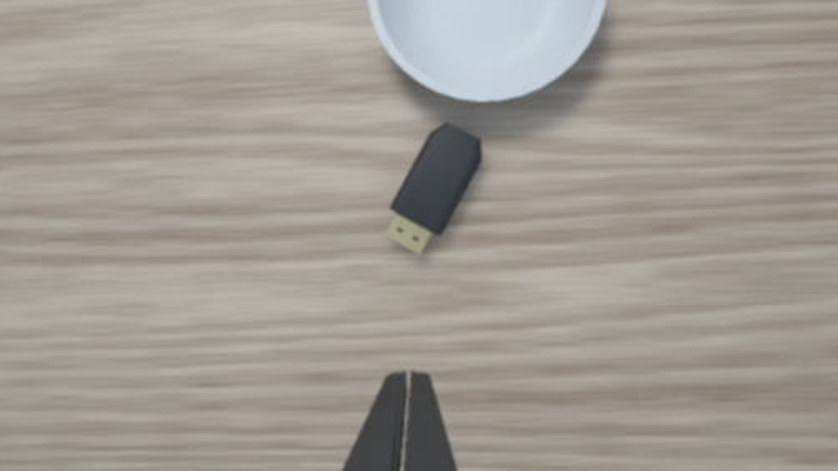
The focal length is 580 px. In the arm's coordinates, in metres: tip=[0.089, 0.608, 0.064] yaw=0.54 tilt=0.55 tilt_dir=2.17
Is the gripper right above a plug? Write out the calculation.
Plug: at (433, 186)
Where the gripper would land: (437, 318)
Error right in the picture ≈ 0.000 m
Error up in the picture ≈ 0.047 m
Picture right, in the arm's axes = (cos(yaw), sin(yaw)) = (cos(0.54), sin(0.54)) = (0.858, 0.514)
Picture up, in the arm's axes = (-sin(yaw), cos(yaw)) = (-0.514, 0.858)
Move = error right * picture right + error up * picture up = 0.000 * (0.858, 0.514) + 0.047 * (-0.514, 0.858) = (-0.024, 0.040) m
Target = tip + move = (0.089, 0.608) + (-0.024, 0.040) = (0.065, 0.648) m
Distance to move = sqrt((-0.024)^2 + 0.040^2) = 0.047 m
Lined up (within 0.02 m)? 0.047 >= 0.02, so no
